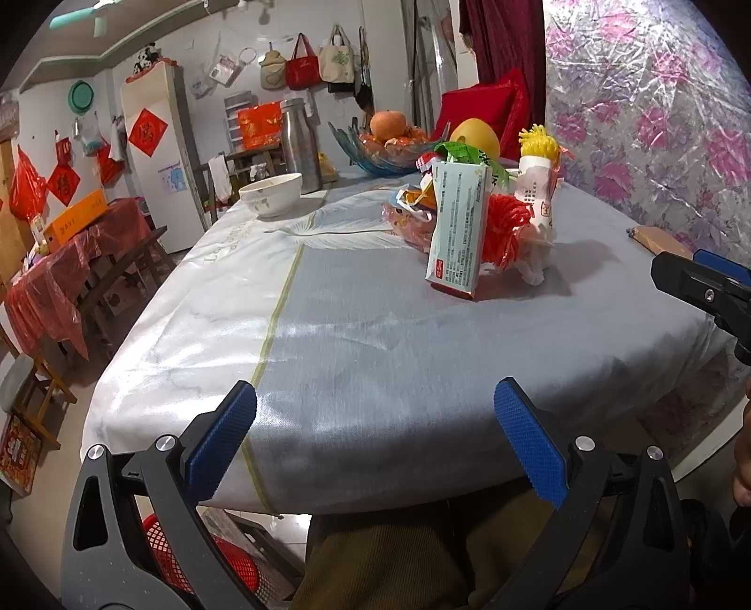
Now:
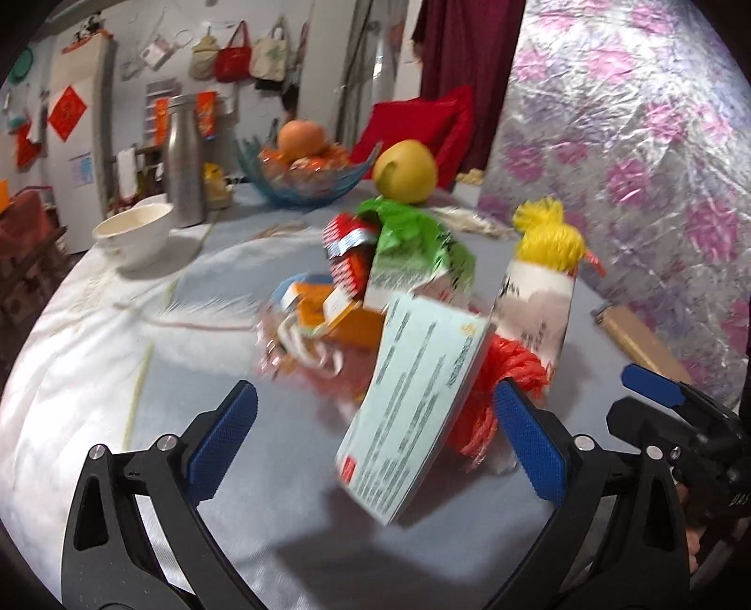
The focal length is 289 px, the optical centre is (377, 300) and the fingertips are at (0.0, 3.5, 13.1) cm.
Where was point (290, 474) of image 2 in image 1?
[401, 285]
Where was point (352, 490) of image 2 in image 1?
[445, 279]
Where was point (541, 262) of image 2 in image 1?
[532, 154]
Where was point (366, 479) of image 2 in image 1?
[451, 268]
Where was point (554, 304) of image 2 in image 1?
[539, 172]
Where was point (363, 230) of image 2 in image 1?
[437, 157]
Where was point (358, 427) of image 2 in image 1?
[438, 239]
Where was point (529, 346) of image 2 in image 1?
[529, 195]
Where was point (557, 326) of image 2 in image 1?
[543, 182]
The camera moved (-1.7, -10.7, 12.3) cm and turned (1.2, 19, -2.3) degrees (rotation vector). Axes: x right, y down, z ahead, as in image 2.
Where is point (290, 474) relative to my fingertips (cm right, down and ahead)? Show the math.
Same point in image 1: (401, 285)
Lens distortion: too large to triangulate
Depth: about 13.2 cm
Right of the camera: about -4.7 cm
Down from the camera: about 9.5 cm
From the fingertips = (right, down, depth) - fingertips = (-4.7, 9.5, 13.2) - (0.0, 3.5, 13.1) = (-4.7, 6.0, 0.1) cm
If I closed now, would that point be between the fingertips? no
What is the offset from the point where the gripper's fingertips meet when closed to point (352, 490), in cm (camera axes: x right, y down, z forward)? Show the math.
Same point in image 1: (445, 279)
Lens distortion: too large to triangulate
Depth: about 11.7 cm
Right of the camera: about -1.2 cm
Down from the camera: about 9.1 cm
From the fingertips = (right, down, depth) - fingertips = (-1.2, 9.1, 11.7) - (0.0, 3.5, 13.1) = (-1.2, 5.6, -1.4) cm
If I closed now, would that point be between the fingertips? no
